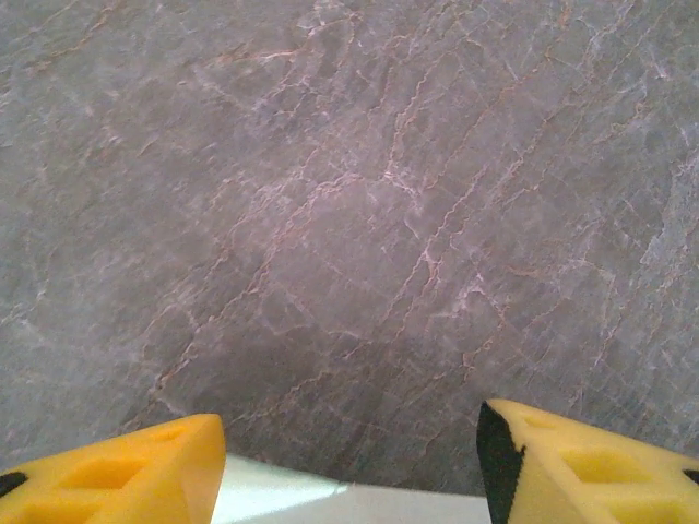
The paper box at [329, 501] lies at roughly 201 mm from the camera.
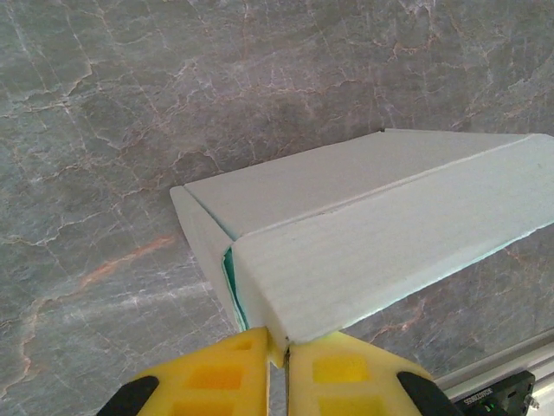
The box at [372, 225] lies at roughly 104 mm from the camera.
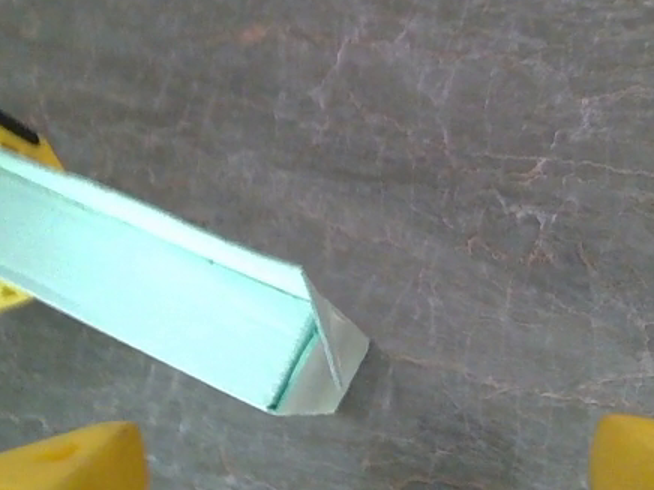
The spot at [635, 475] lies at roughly 80 mm from the camera.
